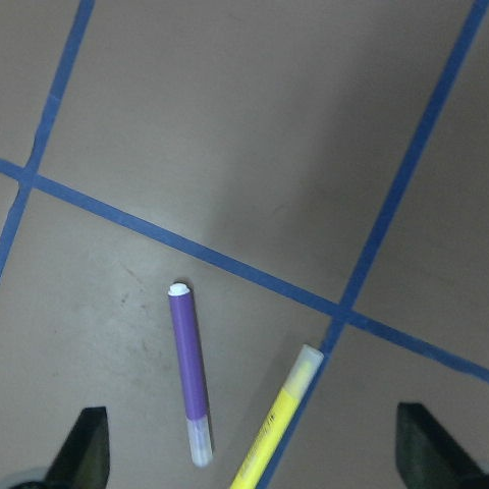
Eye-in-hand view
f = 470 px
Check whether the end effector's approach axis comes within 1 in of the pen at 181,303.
No.
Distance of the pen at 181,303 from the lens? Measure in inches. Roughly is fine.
13 in.
